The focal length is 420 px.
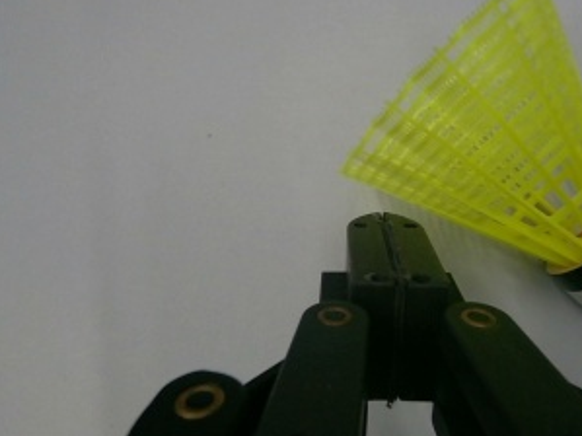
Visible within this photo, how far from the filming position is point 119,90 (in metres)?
0.166

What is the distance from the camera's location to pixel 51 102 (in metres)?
0.172

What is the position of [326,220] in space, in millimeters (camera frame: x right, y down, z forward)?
(11, 1, 129)

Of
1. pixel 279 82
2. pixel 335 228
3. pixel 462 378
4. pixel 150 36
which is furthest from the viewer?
pixel 150 36

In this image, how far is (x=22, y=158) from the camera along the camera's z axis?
16.7 centimetres

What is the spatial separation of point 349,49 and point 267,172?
0.172ft

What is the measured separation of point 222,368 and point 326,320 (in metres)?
0.065

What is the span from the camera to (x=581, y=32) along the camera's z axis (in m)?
0.126

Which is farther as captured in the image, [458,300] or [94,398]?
[94,398]

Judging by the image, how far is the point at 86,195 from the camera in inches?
6.09

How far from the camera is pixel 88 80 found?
0.171 metres

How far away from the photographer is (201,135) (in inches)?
5.92

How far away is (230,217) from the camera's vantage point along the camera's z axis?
13.8 cm

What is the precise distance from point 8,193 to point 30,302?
43mm

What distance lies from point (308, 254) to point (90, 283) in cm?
7.2

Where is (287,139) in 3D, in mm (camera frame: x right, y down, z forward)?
(-1, -26, 141)

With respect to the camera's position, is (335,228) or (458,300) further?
(335,228)
